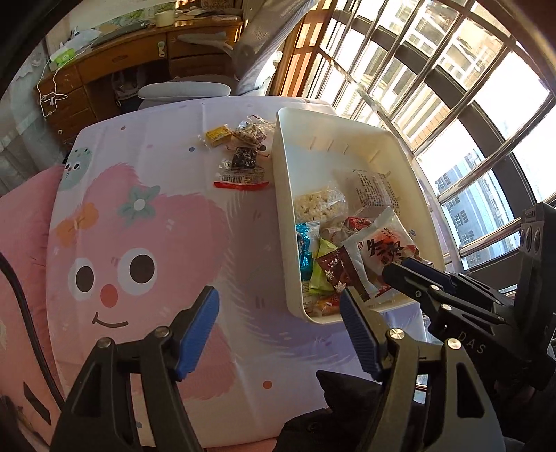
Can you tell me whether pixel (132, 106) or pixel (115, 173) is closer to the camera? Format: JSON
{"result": "pixel (115, 173)"}
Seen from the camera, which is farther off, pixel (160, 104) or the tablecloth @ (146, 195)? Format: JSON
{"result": "pixel (160, 104)"}
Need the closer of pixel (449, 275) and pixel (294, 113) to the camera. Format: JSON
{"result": "pixel (449, 275)"}
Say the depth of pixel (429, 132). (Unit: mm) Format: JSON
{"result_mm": 323}
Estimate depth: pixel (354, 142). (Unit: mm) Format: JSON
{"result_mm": 377}
